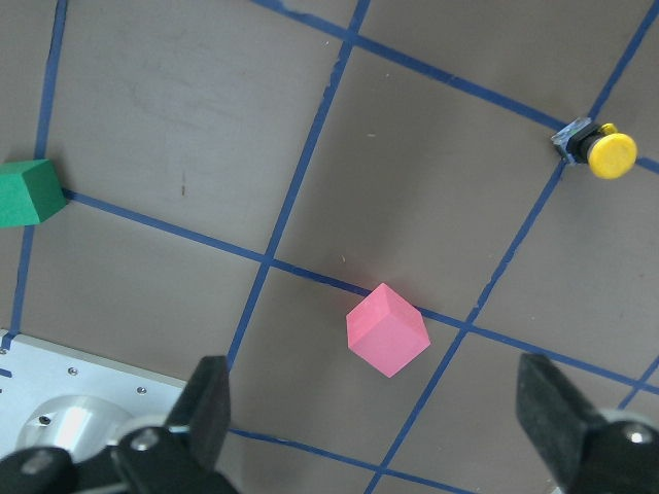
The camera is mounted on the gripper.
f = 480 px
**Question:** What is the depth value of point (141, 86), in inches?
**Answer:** 17.1

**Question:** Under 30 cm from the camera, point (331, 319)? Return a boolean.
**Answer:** false

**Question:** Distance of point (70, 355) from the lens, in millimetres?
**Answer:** 537

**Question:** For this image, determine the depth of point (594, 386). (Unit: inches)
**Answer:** 23.3

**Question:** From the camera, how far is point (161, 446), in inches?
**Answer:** 3.8

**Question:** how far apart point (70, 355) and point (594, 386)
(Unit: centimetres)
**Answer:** 62.0

